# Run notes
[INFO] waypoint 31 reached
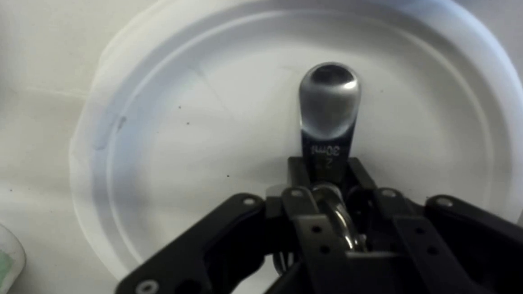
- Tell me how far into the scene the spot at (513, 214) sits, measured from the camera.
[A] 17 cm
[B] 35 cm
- A
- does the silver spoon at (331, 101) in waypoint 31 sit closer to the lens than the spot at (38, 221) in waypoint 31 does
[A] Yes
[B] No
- A
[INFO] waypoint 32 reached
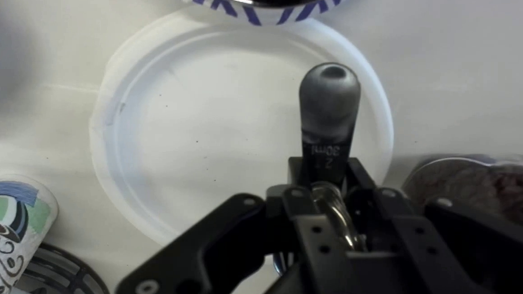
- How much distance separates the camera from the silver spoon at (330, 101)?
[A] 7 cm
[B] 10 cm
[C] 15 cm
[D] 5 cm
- C
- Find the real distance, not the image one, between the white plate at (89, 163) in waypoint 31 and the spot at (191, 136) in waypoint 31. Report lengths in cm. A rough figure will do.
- 5 cm
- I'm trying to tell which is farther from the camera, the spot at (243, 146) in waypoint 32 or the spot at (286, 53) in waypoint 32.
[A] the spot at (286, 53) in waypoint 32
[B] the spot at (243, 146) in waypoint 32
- B
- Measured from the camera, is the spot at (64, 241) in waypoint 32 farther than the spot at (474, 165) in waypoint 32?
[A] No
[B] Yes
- B
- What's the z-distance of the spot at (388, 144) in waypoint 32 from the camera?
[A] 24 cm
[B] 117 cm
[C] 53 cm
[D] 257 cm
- A
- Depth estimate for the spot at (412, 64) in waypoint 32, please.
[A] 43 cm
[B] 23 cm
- B
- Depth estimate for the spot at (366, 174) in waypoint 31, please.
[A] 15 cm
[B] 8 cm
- A
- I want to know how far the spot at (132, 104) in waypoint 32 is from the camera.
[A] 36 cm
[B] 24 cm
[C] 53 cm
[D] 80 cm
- B
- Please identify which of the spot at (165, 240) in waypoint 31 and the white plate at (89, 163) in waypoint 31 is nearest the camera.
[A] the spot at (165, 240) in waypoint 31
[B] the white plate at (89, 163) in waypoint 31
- B
